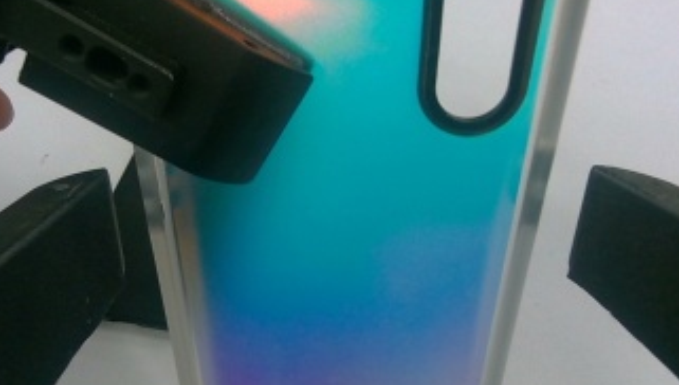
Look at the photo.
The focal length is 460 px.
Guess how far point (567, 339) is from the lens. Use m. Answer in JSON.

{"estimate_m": 0.182}

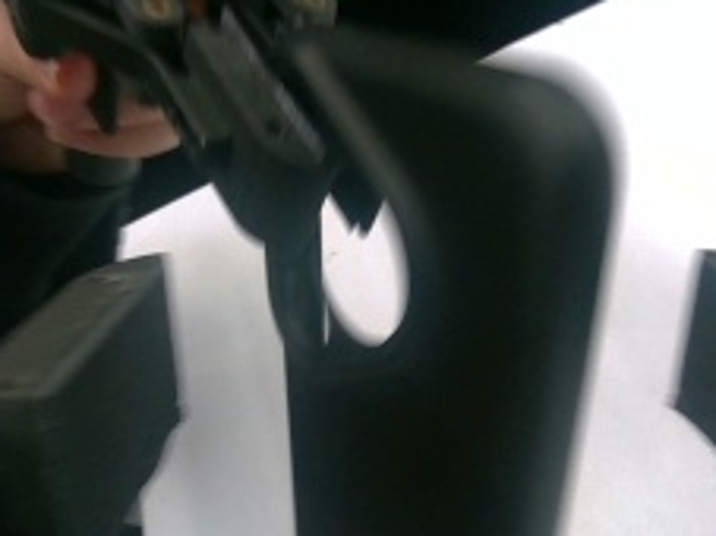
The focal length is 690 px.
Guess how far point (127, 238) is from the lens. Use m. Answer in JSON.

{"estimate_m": 0.508}

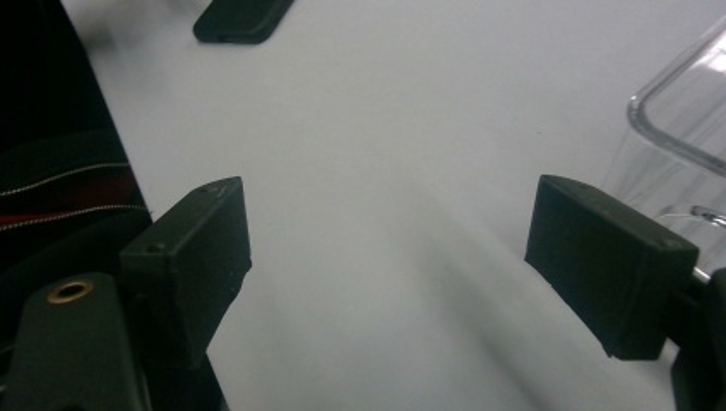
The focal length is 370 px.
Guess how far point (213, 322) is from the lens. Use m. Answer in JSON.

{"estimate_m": 0.080}

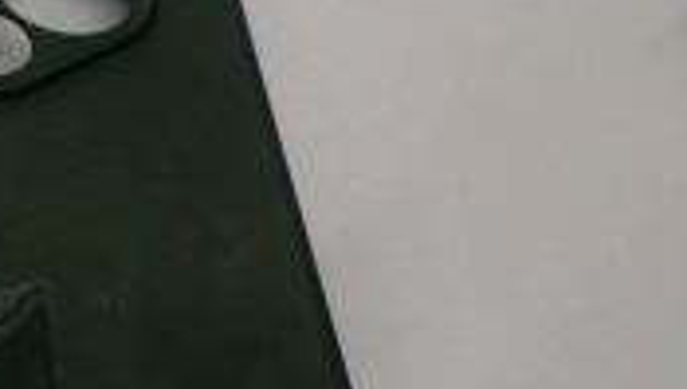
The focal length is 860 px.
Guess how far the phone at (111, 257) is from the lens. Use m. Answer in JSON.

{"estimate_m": 0.165}

